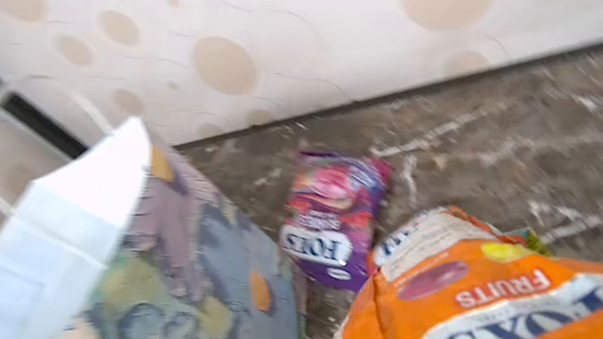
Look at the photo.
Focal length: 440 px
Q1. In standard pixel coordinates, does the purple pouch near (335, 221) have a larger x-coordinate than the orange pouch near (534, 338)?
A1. no

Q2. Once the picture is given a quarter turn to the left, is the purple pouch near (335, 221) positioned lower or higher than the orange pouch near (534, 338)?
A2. lower

